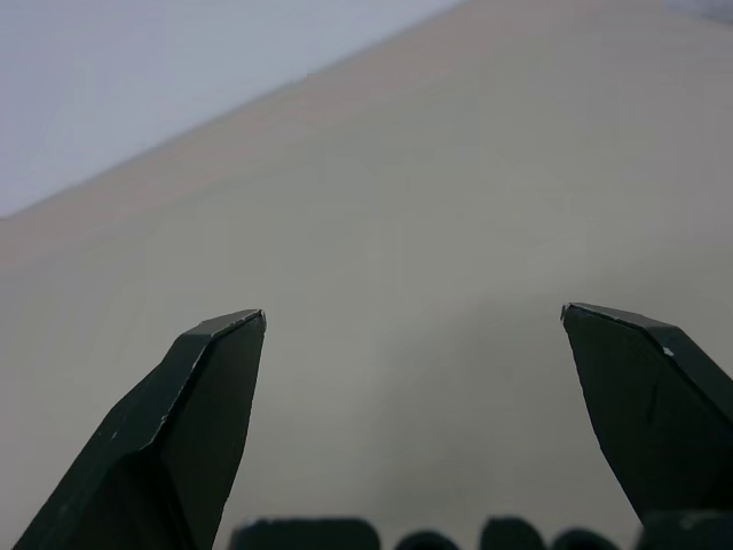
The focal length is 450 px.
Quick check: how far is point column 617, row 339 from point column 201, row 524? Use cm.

7.6 cm.

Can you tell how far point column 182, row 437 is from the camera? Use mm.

63 mm.

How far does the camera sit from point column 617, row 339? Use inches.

3.2 in.

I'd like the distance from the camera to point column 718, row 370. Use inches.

2.6 in.

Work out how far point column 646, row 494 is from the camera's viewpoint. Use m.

0.073 m.

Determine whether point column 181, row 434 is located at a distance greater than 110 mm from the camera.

No.

